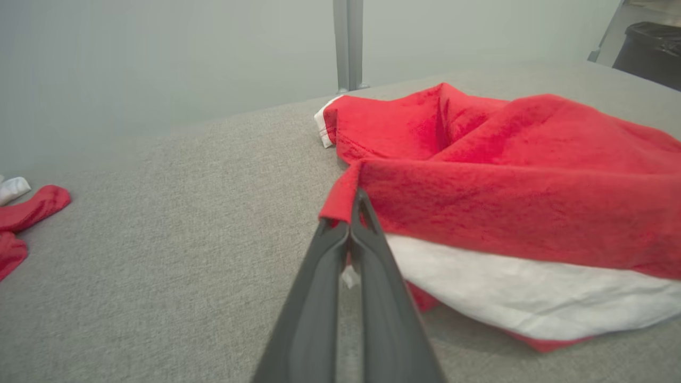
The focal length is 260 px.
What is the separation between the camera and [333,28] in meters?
0.578

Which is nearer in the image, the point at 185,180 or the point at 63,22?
the point at 185,180

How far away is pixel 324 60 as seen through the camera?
2.011 feet

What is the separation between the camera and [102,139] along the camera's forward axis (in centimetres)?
54.1

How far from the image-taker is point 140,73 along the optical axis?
49.8 centimetres

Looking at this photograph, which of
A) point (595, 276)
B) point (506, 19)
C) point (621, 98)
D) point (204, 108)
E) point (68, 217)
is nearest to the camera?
point (595, 276)

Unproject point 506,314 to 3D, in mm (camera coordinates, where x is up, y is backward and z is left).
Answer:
(-60, -117, -77)

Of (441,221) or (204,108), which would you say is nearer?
(441,221)

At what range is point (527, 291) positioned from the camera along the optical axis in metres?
0.116

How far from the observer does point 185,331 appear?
0.460 ft

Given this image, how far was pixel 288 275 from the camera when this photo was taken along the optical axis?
16.1cm

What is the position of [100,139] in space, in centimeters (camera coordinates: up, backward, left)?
(9.4, -54.0, 51.3)

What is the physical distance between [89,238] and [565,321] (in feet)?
1.008

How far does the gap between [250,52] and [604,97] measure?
0.605 m

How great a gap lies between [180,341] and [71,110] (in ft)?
2.009

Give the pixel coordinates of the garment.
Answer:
[478, 202]

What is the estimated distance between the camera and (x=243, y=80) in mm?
575

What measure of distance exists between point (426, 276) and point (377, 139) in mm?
134
